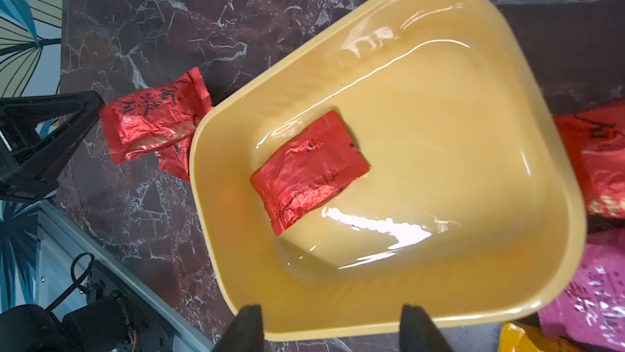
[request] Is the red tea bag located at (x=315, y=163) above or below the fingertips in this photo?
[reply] Above.
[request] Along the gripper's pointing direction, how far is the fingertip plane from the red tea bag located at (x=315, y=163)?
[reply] 157 millimeters.
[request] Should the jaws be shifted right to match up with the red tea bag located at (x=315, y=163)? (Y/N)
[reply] N.
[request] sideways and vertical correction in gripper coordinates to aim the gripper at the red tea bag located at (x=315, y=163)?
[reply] Left: 12 millimeters and down: 44 millimeters.
